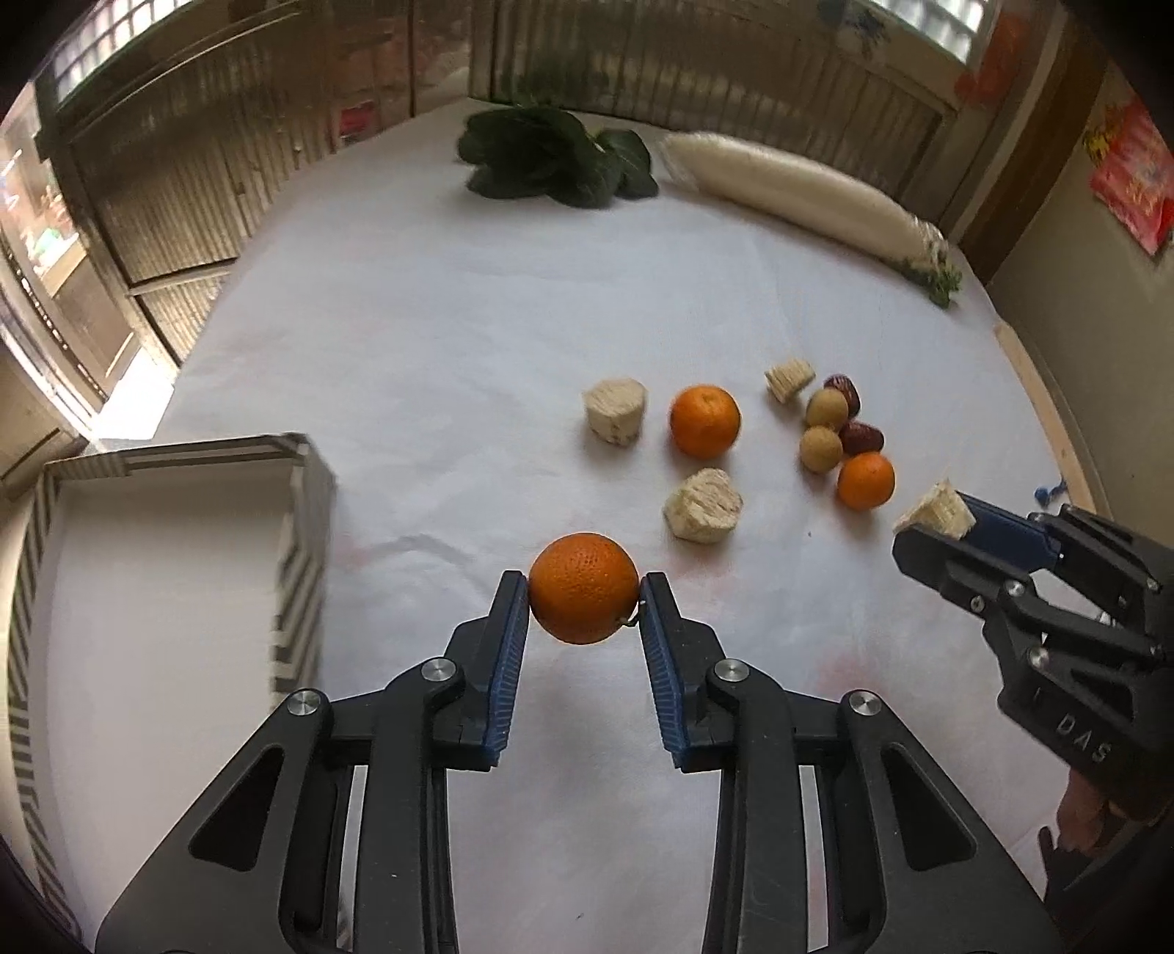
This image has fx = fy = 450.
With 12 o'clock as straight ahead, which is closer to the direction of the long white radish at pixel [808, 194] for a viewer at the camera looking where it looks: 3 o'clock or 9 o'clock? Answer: 3 o'clock
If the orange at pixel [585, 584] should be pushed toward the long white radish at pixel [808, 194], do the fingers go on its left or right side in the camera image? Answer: left
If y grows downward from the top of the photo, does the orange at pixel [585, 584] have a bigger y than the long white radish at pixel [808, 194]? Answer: yes
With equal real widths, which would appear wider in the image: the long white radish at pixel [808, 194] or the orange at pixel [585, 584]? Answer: the orange
